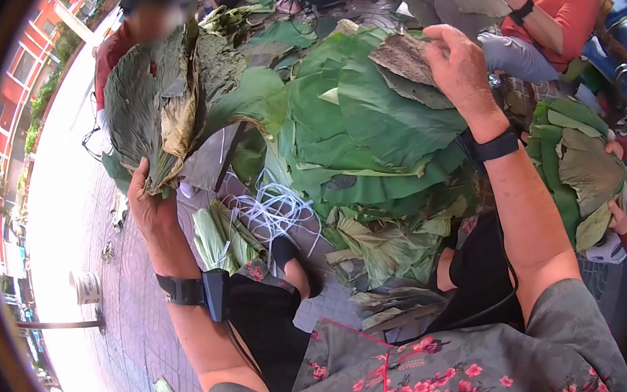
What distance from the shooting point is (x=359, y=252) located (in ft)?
2.466

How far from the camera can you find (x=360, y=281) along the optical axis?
2.442 ft

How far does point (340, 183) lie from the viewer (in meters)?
0.481

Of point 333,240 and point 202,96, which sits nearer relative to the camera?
point 202,96

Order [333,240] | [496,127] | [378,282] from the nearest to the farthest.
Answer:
[496,127], [378,282], [333,240]

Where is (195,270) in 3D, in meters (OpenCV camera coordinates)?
(-0.164, 0.101, 0.285)

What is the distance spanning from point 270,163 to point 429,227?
0.592 meters

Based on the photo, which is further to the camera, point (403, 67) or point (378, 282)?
point (378, 282)

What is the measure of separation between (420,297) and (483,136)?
64.5 centimetres

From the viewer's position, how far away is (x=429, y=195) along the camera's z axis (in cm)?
60.8

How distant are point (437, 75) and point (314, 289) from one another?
0.761 m

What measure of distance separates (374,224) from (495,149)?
0.537 m

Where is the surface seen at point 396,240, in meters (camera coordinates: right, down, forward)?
(0.263, 0.147, 0.723)

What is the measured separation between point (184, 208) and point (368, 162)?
2.996ft

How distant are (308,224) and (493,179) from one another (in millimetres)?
656

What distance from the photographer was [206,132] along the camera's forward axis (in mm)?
283

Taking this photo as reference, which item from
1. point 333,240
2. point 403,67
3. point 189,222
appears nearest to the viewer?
point 403,67

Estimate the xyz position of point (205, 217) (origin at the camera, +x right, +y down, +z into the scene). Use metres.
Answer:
(-0.399, 0.079, 0.807)

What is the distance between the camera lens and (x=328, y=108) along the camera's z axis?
0.467 m

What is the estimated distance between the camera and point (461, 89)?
0.208 metres

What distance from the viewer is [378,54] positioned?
0.446 m

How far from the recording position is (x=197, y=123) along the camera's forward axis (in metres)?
0.265
